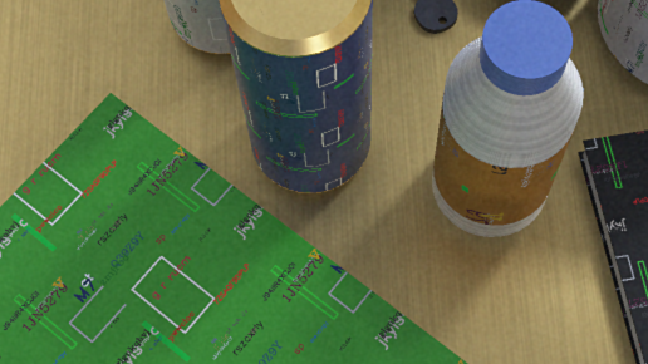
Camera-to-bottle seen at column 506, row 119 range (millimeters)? 405 millimetres, roughly.
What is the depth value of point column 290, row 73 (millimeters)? Estimated at 399 millimetres.
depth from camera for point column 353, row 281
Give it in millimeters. Maybe 482 millimetres.
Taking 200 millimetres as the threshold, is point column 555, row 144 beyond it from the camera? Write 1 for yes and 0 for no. 1
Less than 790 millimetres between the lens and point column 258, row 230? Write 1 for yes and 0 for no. 1
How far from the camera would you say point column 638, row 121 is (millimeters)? Maybe 516 millimetres.
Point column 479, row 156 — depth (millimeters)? That's 426 millimetres.
